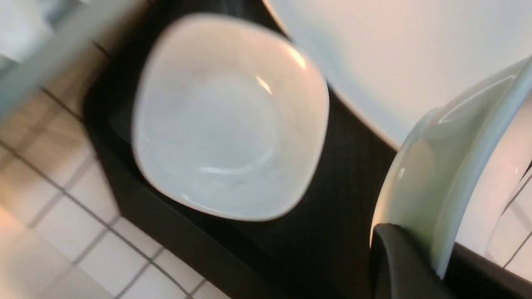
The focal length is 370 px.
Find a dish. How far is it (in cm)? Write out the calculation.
Pixel: (231, 109)
Edge pixels: (203, 212), (255, 25)
Size in the image = sqrt((255 - 203)^2 + (212 - 25)^2) = 194 px
Physical size ≈ 12.5 cm
Distance = focal length * physical size / size in the image = 370 * 12.5 / 194 = 23.8 cm
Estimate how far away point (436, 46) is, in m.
0.281
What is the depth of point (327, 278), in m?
0.294
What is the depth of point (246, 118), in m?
0.267
